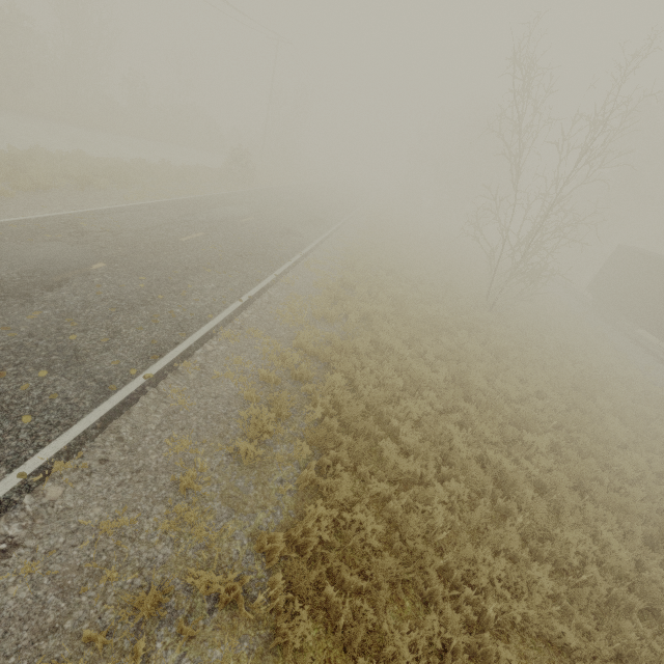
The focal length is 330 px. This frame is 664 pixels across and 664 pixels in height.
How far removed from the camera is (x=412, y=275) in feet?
62.2

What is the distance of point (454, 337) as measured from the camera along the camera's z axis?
12.9 m

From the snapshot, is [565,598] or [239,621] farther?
[565,598]

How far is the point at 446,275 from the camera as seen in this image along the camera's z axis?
20.6 m

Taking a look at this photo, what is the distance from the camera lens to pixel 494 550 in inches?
231

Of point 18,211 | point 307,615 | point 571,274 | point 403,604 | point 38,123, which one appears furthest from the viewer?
point 571,274

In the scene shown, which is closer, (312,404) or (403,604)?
(403,604)

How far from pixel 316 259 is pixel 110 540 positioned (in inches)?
525

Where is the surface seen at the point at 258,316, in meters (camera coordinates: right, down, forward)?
(-2.22, -0.46, 10.06)

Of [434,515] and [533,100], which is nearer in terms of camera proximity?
[434,515]

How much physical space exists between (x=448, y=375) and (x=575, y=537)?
5052 mm

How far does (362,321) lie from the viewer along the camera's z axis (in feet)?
40.6

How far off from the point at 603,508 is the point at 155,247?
558 inches

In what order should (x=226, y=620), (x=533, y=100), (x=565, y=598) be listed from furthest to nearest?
1. (x=533, y=100)
2. (x=565, y=598)
3. (x=226, y=620)

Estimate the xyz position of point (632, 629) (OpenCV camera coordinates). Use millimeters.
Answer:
(4944, 4893, 5465)

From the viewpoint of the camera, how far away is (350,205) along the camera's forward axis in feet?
110

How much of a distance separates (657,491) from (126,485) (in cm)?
1214

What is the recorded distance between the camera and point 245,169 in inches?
1015

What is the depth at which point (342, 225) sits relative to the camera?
25.1 metres

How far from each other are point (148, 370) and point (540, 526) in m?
8.09

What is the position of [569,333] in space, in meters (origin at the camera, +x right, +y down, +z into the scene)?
(13.63, 0.09, 19.09)

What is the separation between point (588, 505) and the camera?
718 centimetres
